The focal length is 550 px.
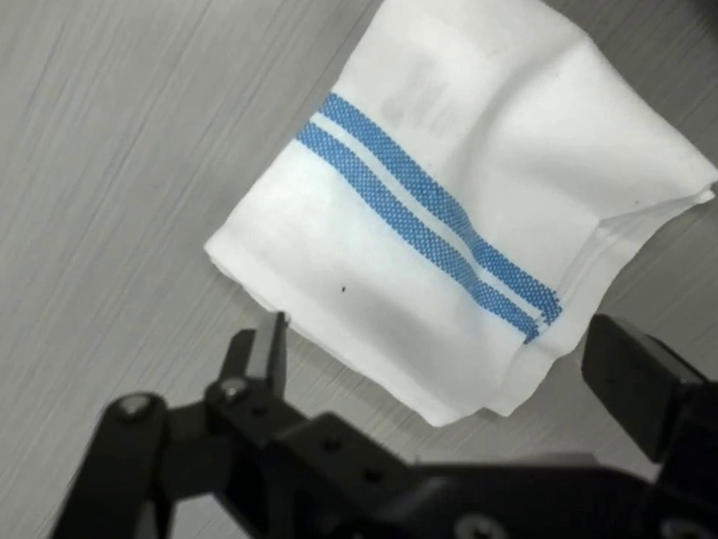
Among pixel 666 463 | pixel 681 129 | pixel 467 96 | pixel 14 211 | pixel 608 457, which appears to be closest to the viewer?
pixel 666 463

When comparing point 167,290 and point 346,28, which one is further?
point 167,290

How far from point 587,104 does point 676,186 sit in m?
0.05

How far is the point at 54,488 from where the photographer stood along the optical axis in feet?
1.10

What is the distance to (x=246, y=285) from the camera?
247 millimetres

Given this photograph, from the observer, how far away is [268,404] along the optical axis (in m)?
0.11

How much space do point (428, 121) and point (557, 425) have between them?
0.18 metres

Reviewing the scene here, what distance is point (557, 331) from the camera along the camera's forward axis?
0.841 ft

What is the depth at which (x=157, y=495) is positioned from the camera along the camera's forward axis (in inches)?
3.43

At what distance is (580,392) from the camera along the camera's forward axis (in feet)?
0.95

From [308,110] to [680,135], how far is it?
0.478ft

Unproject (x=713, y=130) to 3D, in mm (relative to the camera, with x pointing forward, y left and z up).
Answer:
(234, -146, 57)

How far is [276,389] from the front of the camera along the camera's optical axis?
0.405ft

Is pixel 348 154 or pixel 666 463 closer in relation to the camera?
pixel 666 463

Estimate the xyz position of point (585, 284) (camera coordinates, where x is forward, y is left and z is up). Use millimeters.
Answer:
(251, -101, -7)

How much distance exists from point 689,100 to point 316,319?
17.9 cm

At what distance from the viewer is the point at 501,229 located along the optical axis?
23.7cm

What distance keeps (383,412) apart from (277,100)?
6.78 inches

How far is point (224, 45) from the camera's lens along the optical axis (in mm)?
227

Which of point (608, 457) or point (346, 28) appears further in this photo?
point (608, 457)

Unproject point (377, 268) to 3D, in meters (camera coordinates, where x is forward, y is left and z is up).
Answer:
(0.238, -0.008, 0.000)

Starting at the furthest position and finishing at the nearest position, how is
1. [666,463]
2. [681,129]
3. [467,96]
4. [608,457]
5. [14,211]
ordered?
1. [608,457]
2. [14,211]
3. [681,129]
4. [467,96]
5. [666,463]

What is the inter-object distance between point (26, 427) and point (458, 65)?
30.7 cm
